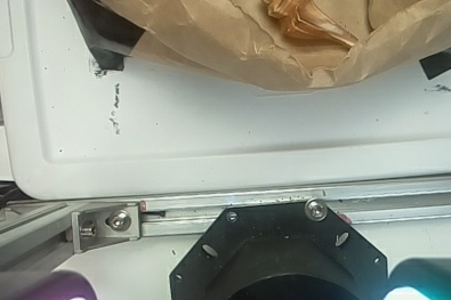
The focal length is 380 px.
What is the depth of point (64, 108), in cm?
28.2
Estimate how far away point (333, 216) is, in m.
0.273
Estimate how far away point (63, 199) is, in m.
0.291
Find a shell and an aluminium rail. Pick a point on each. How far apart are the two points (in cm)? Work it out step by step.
Shell: pixel (304, 13), depth ≈ 24.9 cm
Aluminium rail: pixel (186, 225), depth ≈ 28.9 cm
Difference across the image ≈ 16.9 cm
Depth difference = 28.9 − 24.9 = 4.0 cm
Distance = √(difference across the image² + depth difference²) = √(16.9² + 4.0²) = 17.4 cm
